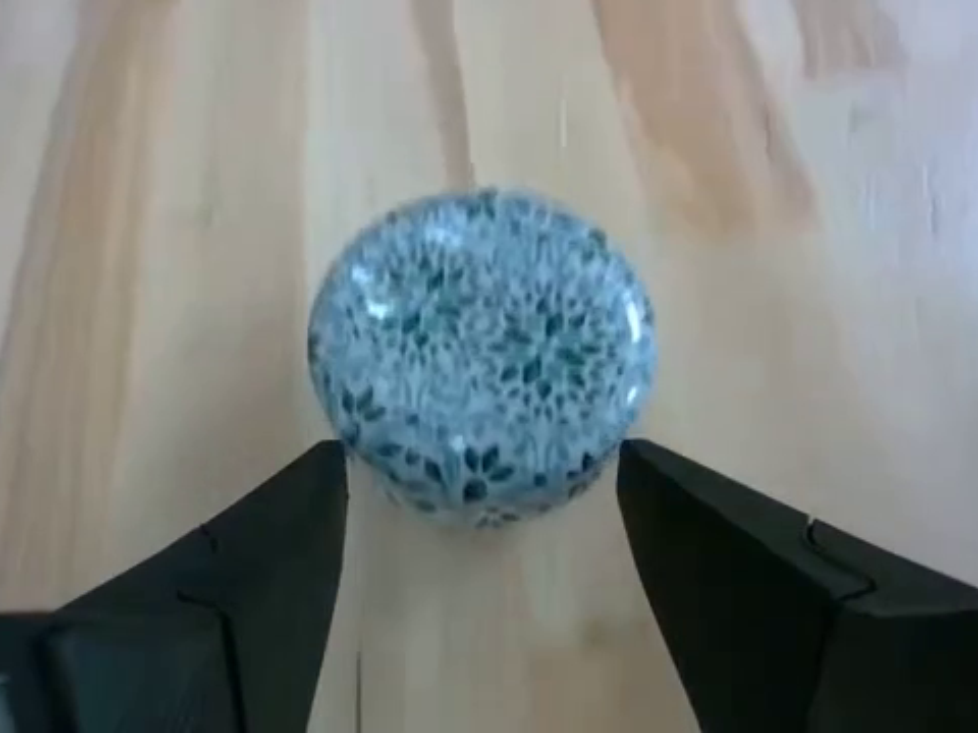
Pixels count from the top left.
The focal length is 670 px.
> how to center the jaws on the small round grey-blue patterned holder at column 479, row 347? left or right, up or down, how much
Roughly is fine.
0 inches left / 1 inch up
